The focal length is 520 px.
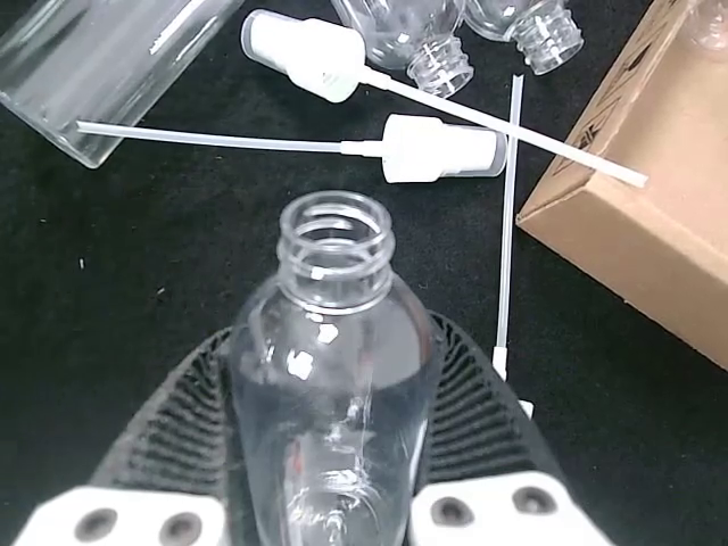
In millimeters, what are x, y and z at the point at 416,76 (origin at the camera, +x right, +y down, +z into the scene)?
(21, -67, 182)

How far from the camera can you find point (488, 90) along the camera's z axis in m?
0.202

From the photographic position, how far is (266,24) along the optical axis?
18.2 cm

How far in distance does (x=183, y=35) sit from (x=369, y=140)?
0.240ft

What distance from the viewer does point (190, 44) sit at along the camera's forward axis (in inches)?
7.13

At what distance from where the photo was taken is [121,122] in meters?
0.173

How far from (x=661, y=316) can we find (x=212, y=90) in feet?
0.611

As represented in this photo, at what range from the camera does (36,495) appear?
0.167 m

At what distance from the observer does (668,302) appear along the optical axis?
181 mm

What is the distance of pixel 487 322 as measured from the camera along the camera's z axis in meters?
0.187

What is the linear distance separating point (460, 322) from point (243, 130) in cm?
10.6

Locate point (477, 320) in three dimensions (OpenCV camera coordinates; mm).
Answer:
(43, 19, 187)

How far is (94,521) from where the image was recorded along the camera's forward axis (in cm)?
7.2

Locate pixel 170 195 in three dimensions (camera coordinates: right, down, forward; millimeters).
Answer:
(-67, -26, 185)

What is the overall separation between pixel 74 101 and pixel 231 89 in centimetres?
5.3

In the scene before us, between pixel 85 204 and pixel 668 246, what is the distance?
190mm

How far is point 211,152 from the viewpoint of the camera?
188 millimetres

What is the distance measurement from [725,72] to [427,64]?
5.26 inches
